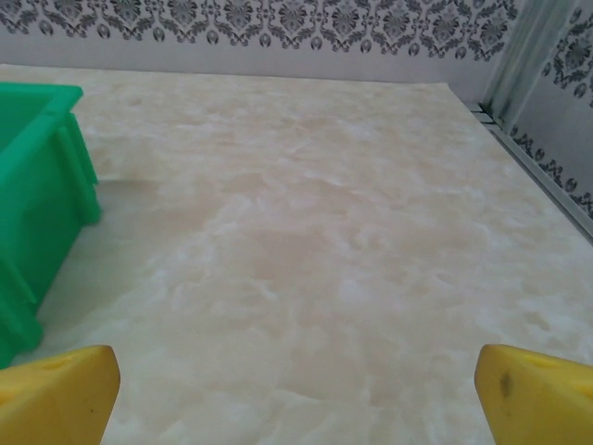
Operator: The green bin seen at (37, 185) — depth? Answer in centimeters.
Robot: roughly 17.9 centimeters
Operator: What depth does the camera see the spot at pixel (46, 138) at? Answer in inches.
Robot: roughly 7.0 inches
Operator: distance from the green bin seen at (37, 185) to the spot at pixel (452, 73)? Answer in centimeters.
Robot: roughly 46.7 centimeters
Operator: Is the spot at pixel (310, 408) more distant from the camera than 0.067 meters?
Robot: yes
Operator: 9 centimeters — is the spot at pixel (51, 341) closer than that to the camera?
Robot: no
